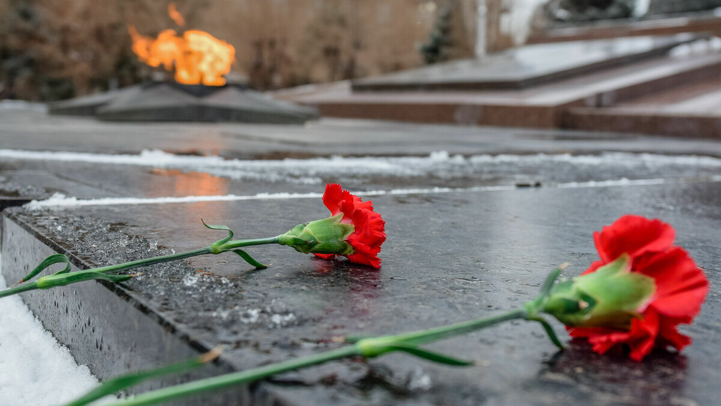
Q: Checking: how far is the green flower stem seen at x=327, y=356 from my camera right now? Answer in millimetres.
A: About 533mm
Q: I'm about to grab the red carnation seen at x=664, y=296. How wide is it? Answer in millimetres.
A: About 71mm
